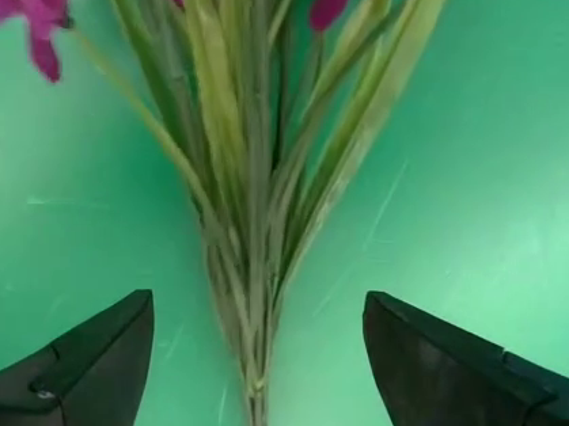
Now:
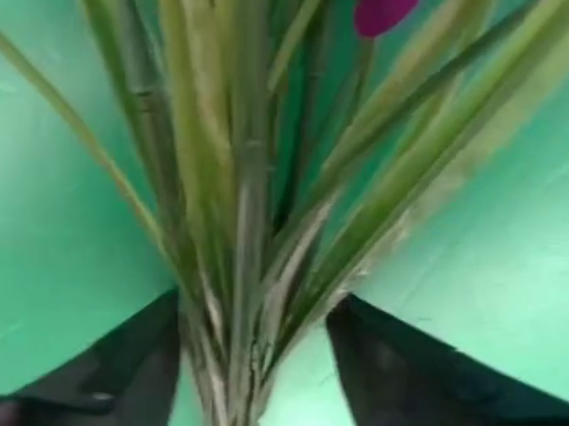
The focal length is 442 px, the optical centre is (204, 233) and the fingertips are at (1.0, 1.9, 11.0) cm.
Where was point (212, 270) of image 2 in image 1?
[231, 204]
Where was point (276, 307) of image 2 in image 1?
[278, 232]
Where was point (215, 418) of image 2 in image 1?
[240, 333]
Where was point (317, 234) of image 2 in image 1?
[302, 169]
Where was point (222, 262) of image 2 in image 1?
[237, 198]
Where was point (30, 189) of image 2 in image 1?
[79, 169]
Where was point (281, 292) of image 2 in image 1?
[281, 219]
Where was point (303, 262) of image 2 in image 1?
[294, 192]
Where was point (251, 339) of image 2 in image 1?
[264, 256]
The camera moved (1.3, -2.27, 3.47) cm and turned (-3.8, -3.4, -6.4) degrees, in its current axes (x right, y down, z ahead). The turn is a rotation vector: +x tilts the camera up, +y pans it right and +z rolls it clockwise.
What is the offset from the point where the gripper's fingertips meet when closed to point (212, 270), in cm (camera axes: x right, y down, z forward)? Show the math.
Match in image 1: (231, 204)
Lens distortion: small
Without the rotation = (231, 204) rotated by (3.8, 3.4, 6.4) degrees = (262, 179)
Parallax in y = 179 − 270 = -91 px
Pixels from centre = 179 − 233 = -54 px
Depth = (focal length × move down − pixels from centre × move ahead) / parallax = (442 × (-2.27) − (-54) × 3.47) / (-91) = (-1003.34 − (-187.38)) / (-91) = -815.96 / (-91) = 9.0 cm
Right of the camera = (x − centre x) × depth / focal length = (212 − 204) × 9.0 / 442 = 0.2 cm
Down from the camera = (y − centre y) × depth / focal length = (270 − 233) × 9.0 / 442 = 0.8 cm
Offset = (right, down, depth) − fingertips = (0.2, 0.8, 9.0) − (1.0, 1.9, 11.0) = (-0.8, -1.1, -2.0) cm
Would closing now pinch that exact spot? maybe
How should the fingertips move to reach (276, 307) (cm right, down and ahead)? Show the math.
Match in image 1: (278, 232)
Lens distortion: small
Without the rotation = (278, 232) rotated by (3.8, 3.4, 6.4) degrees = (307, 212)
Parallax in y = 212 − 307 = -95 px
Pixels from centre = 212 − 233 = -21 px
Depth = (focal length × move down − pixels from centre × move ahead) / parallax = (442 × (-2.27) − (-21) × 3.47) / (-95) = (-1003.34 − (-72.87)) / (-95) = -930.47 / (-95) = 9.8 cm
Right of the camera = (x − centre x) × depth / focal length = (276 − 204) × 9.8 / 442 = 1.6 cm
Down from the camera = (y − centre y) × depth / focal length = (307 − 233) × 9.8 / 442 = 1.6 cm
Offset = (right, down, depth) − fingertips = (1.6, 1.6, 9.8) − (1.0, 1.9, 11.0) = (0.6, -0.3, -1.2) cm
Would closing now pinch that exact spot? yes
